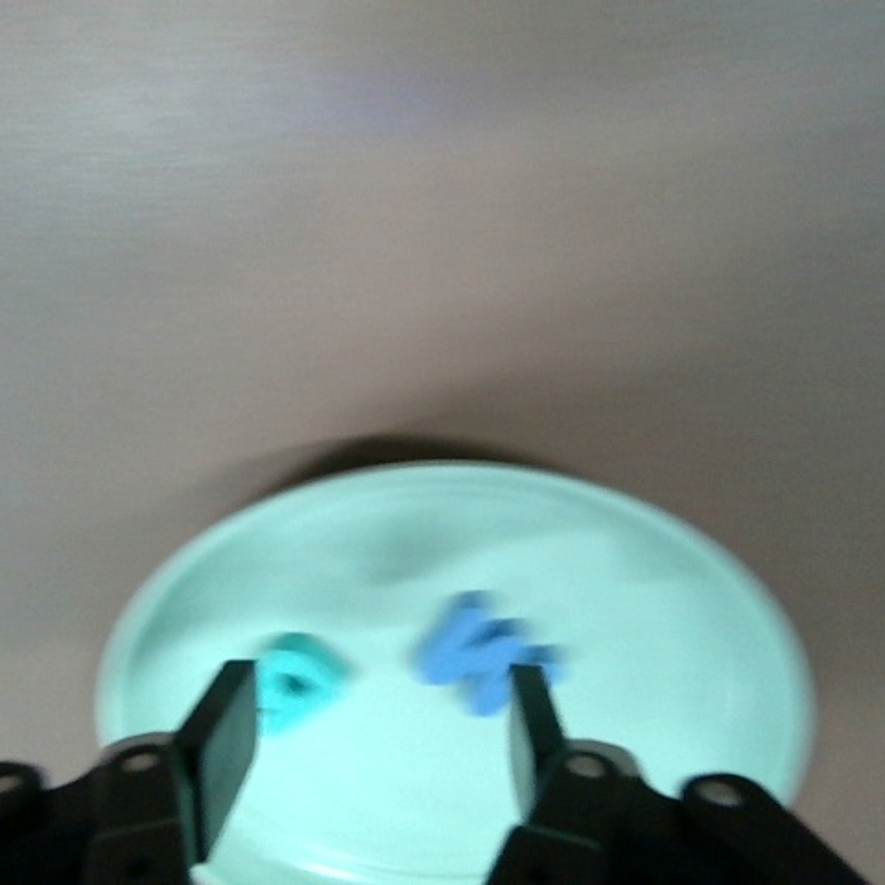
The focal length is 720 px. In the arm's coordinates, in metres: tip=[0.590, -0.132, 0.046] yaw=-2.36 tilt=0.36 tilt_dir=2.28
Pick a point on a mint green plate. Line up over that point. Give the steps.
Mint green plate: pixel (388, 791)
Going straight down, the gripper lands at: (396, 589)
Offset right in the image ~ -0.007 m
Offset up in the image ~ -0.088 m
Image right, in the arm's axes = (cos(yaw), sin(yaw)) = (cos(-2.36), sin(-2.36)) = (-0.710, -0.704)
Image up, in the arm's axes = (-sin(yaw), cos(yaw)) = (0.704, -0.710)
Move = offset right * image right + offset up * image up = -0.007 * (-0.710, -0.704) + (-0.088) * (0.704, -0.710) = (-0.057, 0.067) m
Target = tip + move = (0.590, -0.132) + (-0.057, 0.067) = (0.533, -0.065) m
Length of the move = sqrt((-0.057)**2 + 0.067**2) = 0.088 m
Lined up to begin with (within 0.02 m)? 0.088 >= 0.02, so no
